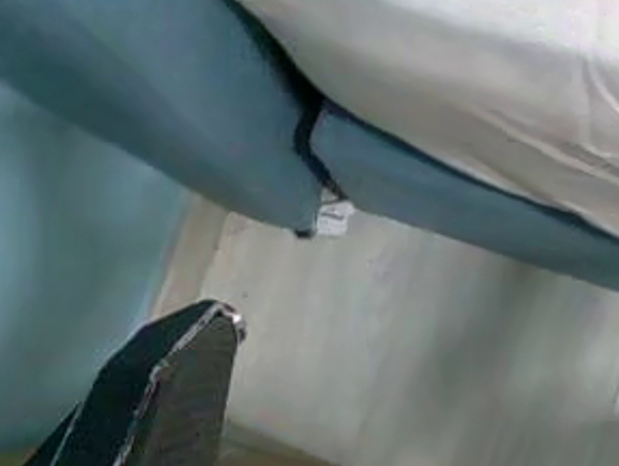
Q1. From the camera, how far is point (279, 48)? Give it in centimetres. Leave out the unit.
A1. 51.0

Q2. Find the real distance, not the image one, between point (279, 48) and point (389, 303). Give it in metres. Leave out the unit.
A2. 0.297

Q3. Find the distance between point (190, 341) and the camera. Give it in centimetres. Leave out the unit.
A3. 10.1

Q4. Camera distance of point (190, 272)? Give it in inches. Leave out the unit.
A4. 28.1

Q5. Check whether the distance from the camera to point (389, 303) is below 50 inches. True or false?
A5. True.

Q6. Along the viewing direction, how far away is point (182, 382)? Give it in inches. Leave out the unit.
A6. 3.8

